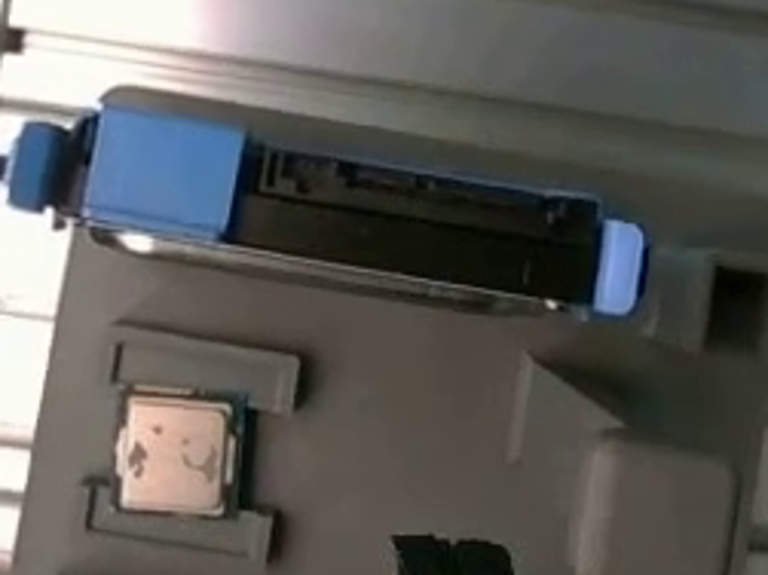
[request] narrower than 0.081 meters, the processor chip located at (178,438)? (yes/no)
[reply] yes
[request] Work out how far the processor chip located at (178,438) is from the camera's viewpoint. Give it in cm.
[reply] roughly 35.1 centimeters
